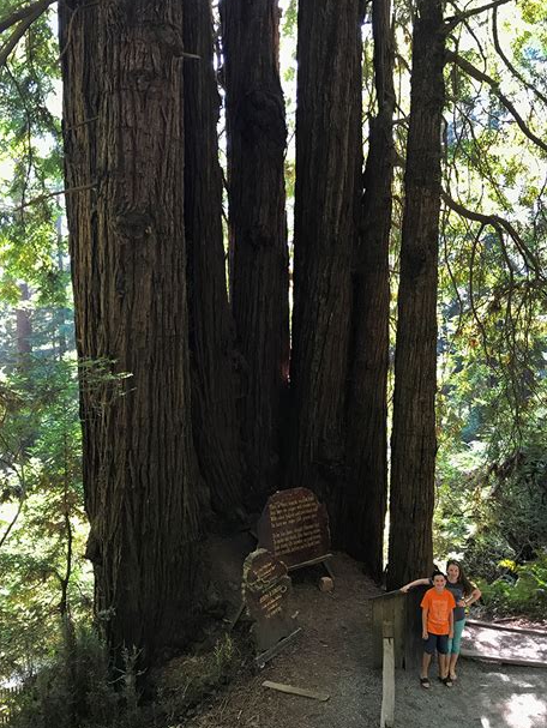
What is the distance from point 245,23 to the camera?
709 centimetres

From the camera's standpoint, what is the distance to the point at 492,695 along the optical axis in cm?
476

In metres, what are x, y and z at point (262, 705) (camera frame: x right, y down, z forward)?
(-0.09, 2.57, 4.49)

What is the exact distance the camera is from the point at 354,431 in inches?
282

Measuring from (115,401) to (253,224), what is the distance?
2864 mm

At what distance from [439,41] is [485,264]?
9.31ft

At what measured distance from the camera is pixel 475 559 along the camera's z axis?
976 cm

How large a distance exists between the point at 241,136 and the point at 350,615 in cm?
541

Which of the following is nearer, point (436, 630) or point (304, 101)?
point (436, 630)

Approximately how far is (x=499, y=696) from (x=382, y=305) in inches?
164

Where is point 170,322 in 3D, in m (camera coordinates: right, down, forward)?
(-0.91, -0.37, 5.30)

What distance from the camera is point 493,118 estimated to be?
684 cm

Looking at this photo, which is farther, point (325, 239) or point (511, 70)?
point (325, 239)

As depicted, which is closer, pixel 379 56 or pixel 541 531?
pixel 379 56

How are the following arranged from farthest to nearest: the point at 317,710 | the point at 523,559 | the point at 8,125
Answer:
the point at 523,559, the point at 8,125, the point at 317,710

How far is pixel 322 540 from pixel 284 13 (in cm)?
830

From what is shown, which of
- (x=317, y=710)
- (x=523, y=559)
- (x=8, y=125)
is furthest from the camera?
(x=523, y=559)

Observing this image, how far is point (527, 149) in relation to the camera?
7400mm

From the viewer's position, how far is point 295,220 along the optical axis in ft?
24.0

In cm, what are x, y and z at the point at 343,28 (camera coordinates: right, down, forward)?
(81, -389, 693)

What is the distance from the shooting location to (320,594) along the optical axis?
616 cm

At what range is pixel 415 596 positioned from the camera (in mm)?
5079

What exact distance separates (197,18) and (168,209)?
2497 millimetres
